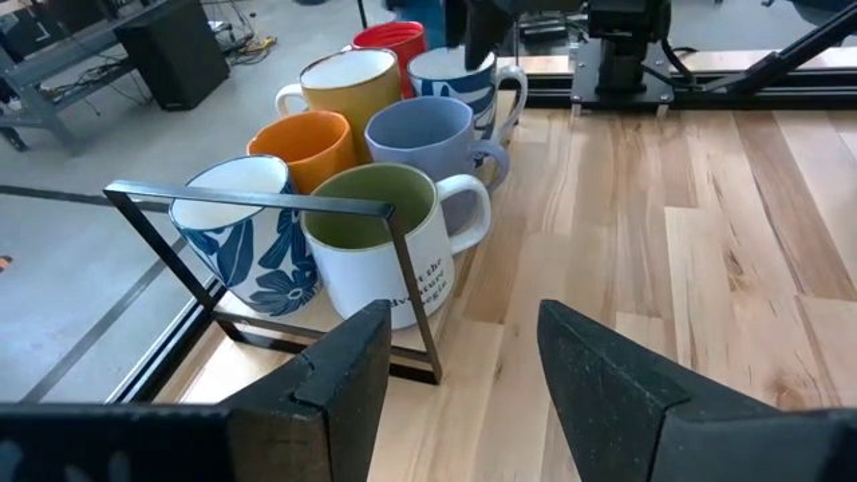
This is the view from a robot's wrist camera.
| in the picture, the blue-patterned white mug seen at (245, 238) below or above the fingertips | above |
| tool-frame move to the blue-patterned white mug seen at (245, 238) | 13 cm to the left / 4 cm down / 17 cm forward |
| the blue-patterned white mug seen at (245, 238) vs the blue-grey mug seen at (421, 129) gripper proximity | the blue-patterned white mug |
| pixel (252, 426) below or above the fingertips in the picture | below |
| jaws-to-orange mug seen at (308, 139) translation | 12 cm to the left / 1 cm up / 30 cm forward |
